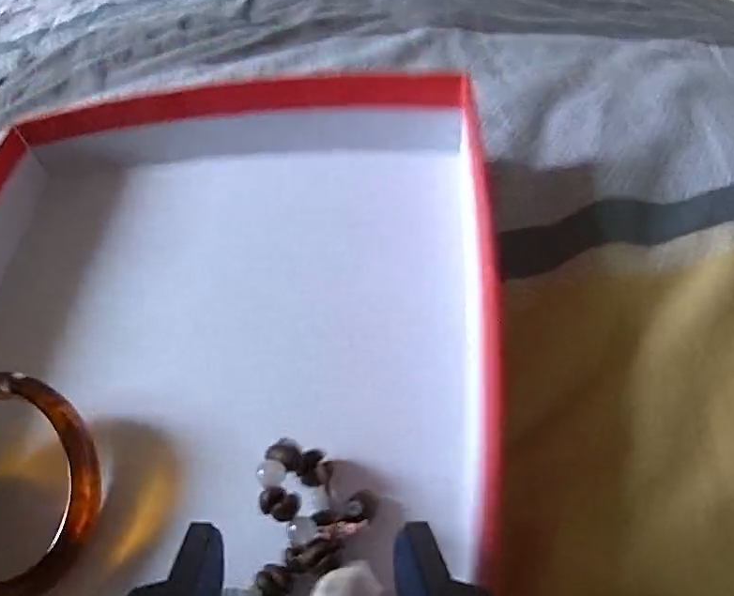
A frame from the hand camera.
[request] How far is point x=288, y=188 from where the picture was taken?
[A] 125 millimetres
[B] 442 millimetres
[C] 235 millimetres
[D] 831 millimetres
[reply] C
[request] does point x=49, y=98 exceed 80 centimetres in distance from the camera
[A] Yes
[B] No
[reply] B
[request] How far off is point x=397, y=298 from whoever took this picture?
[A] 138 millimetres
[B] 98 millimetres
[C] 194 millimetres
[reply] C
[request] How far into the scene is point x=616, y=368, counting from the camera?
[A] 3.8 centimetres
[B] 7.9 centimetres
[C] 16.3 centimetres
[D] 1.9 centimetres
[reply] C
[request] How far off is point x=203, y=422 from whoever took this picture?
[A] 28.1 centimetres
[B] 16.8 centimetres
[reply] B
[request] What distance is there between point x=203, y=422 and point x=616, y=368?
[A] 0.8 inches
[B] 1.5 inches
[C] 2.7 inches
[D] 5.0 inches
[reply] D
